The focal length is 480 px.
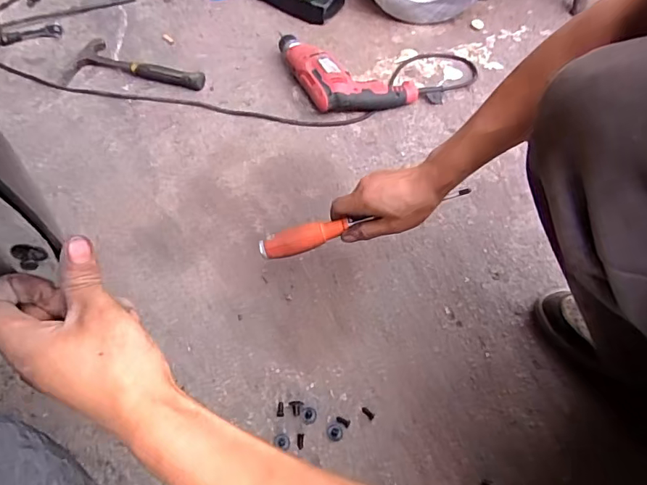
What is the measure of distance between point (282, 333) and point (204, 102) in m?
0.508

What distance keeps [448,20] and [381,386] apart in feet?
2.767

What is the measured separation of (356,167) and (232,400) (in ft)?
1.393

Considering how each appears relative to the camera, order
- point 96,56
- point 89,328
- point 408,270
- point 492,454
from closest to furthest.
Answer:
point 89,328 < point 492,454 < point 408,270 < point 96,56

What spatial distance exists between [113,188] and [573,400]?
28.50 inches

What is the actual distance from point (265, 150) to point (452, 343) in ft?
1.453

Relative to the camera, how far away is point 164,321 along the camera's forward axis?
0.630 m

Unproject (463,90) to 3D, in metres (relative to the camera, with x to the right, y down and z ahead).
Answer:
(0.267, -0.291, 0.924)

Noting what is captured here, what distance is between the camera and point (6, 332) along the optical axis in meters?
0.263

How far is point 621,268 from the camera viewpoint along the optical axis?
0.343 meters

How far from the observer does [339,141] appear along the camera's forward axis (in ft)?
2.762

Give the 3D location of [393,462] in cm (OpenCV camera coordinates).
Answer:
(7.7, 24.4, 54.3)

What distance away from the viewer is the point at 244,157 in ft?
2.684

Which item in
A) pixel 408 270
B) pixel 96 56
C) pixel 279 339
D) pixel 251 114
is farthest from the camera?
pixel 96 56

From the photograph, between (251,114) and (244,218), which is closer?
(244,218)

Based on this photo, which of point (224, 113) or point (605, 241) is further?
point (224, 113)

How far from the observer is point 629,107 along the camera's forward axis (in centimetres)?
29.0

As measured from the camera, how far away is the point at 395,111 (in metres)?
0.890

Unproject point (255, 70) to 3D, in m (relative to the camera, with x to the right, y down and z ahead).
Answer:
(-0.140, -0.353, 0.965)

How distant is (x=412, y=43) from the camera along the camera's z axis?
1.027m

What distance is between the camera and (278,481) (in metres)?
0.242

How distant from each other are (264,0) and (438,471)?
1031 millimetres

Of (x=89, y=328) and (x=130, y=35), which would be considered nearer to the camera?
(x=89, y=328)
